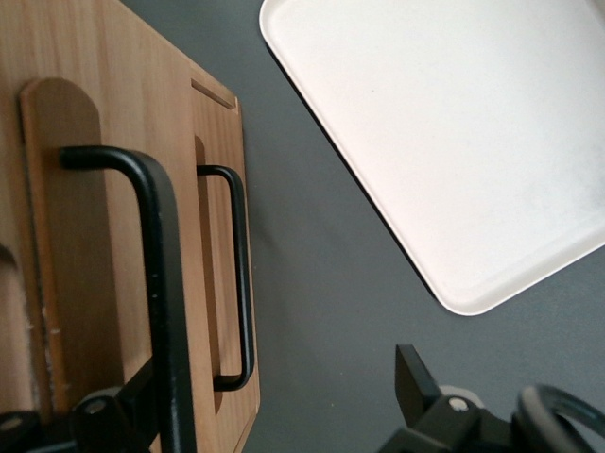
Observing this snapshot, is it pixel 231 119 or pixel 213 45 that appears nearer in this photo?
pixel 231 119

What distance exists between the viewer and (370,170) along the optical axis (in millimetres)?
367

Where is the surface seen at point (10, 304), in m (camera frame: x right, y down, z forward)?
(-0.087, 0.023, 0.106)

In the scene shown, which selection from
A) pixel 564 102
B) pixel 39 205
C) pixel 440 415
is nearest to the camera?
pixel 440 415

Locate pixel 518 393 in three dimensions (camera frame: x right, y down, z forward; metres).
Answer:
(0.220, 0.174, 0.376)

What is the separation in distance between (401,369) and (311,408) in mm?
323

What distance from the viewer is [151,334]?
0.111 metres

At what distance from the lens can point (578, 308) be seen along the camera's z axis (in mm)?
358

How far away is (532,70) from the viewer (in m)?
0.338

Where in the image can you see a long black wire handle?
(164,263)

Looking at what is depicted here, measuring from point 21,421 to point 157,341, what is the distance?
0.037 m

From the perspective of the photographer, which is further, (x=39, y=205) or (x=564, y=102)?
(x=564, y=102)

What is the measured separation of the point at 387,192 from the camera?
1.205 feet

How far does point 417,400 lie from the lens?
10.6 cm

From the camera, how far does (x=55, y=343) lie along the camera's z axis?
11.4cm

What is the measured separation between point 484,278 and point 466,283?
1.8 centimetres

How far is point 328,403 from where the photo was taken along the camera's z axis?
15.92 inches

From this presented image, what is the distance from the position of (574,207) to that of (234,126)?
0.337m
